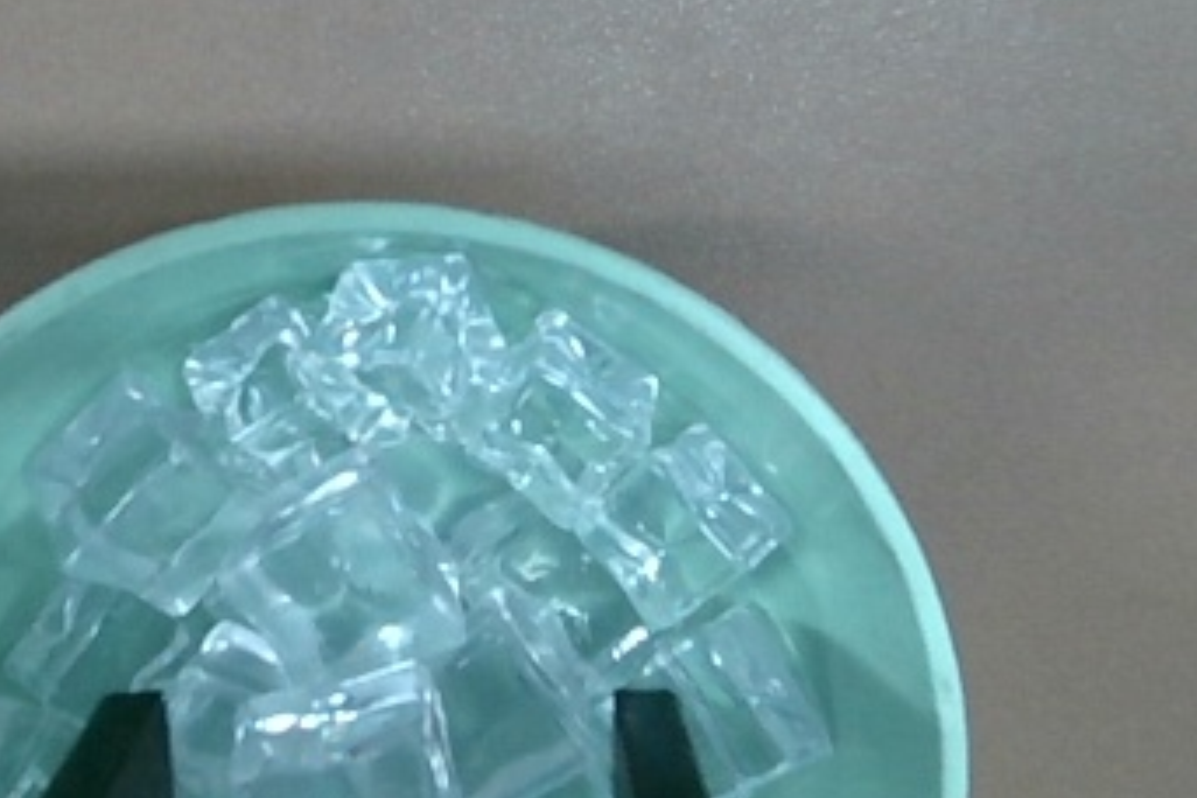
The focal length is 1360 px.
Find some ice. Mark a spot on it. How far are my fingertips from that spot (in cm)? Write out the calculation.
Where the fingertips would meet: at (387, 757), depth ≈ 16.4 cm
Ice: at (565, 414), depth ≈ 16.8 cm
Forward = object depth − fingertip depth = 16.8 − 16.4 = 0.4 cm
Right of the fingertips ≈ 2.2 cm
Down from the fingertips ≈ -4.1 cm
Total distance = √(forward² + right² + down²) = √(0.4² + 2.2² + (-4.1)²) = 4.7 cm
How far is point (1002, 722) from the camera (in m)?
0.206
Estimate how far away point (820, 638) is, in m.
0.165
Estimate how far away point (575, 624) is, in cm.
17.4
